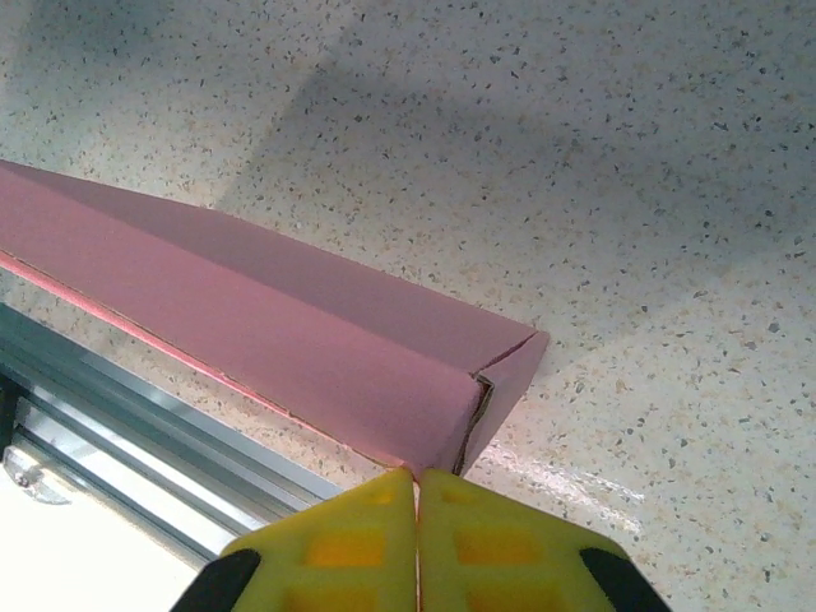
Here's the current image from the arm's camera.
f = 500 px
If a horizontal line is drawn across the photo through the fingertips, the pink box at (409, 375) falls above it.
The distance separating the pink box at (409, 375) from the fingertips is 2.5 cm.
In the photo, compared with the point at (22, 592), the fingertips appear higher.
